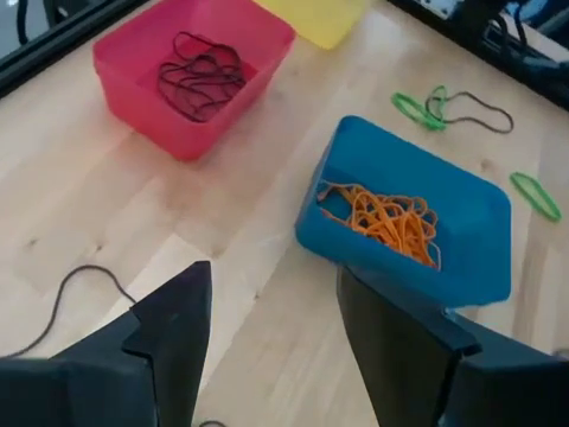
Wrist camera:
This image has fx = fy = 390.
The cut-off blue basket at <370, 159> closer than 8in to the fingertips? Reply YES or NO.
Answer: NO
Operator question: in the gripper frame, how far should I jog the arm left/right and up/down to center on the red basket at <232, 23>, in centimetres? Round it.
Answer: 2 left, then 11 up
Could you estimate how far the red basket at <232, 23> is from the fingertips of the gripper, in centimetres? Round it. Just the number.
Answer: 41
